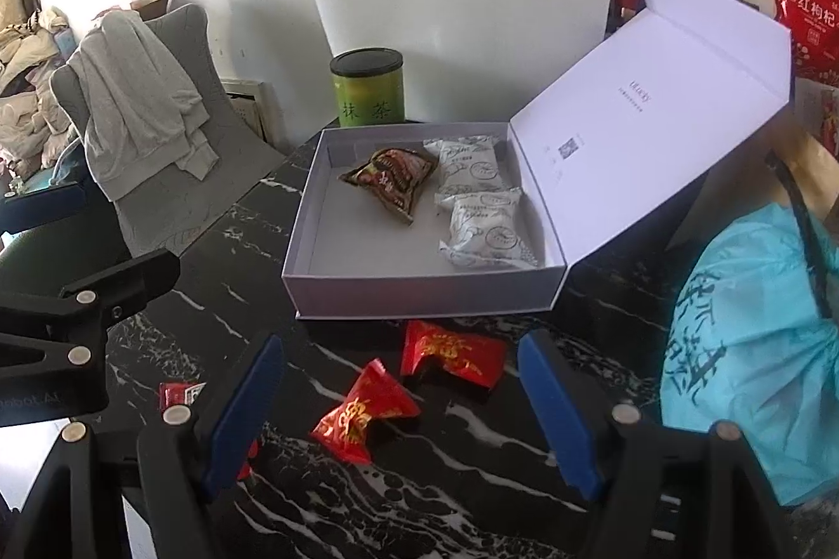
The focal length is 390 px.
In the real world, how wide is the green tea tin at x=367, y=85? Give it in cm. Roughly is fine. 8cm.
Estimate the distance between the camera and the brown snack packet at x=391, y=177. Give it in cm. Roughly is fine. 40cm.
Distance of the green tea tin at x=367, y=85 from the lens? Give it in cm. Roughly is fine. 41cm.
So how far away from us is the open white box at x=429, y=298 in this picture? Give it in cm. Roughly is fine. 31cm.
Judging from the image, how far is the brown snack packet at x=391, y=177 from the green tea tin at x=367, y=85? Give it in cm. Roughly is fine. 11cm.
